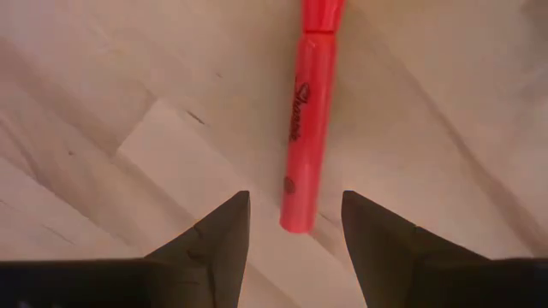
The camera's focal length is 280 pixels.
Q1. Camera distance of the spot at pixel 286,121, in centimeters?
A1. About 13.9 cm

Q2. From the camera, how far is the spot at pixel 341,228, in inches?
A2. About 6.3 in

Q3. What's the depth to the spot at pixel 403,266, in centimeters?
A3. About 6.5 cm

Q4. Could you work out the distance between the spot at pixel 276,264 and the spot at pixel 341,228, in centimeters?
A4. About 4.7 cm

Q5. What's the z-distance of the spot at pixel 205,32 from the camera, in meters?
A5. About 0.126 m

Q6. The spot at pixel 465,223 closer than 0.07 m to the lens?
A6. No

